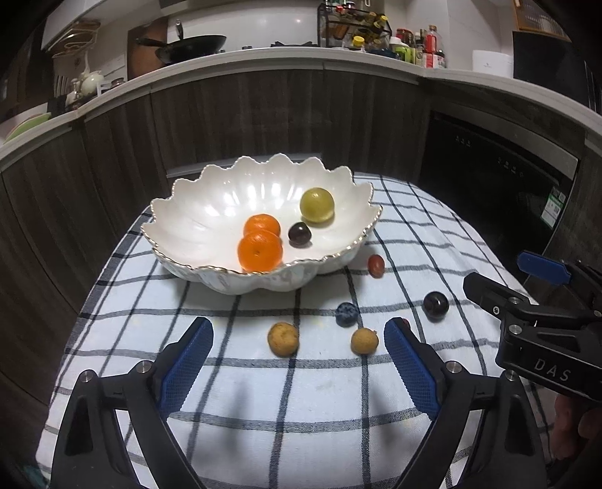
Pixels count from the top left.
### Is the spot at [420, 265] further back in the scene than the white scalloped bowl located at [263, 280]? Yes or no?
yes

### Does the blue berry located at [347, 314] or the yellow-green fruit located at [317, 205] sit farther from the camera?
the yellow-green fruit

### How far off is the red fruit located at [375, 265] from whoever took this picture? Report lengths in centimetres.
around 24.5 cm

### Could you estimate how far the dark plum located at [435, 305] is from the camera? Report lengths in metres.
around 0.190 m

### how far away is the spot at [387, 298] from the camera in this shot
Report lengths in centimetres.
around 22.4 cm

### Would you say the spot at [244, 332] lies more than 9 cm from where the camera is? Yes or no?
yes

